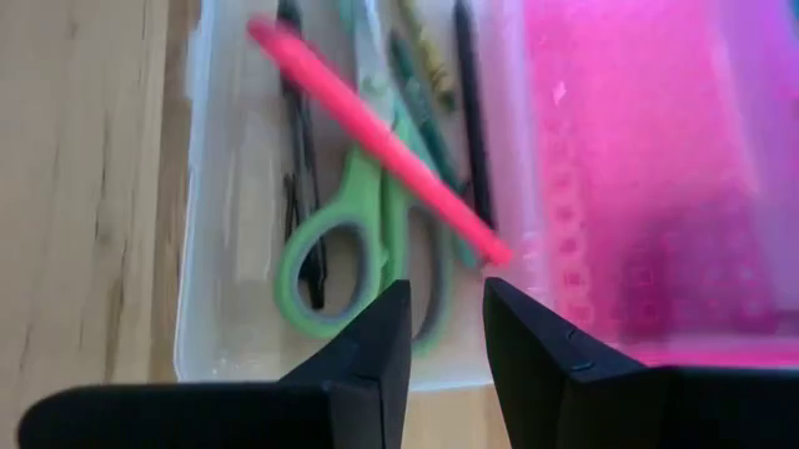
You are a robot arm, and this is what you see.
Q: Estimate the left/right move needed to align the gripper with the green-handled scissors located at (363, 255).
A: left 0.028 m
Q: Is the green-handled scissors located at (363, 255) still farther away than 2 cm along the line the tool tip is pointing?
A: yes
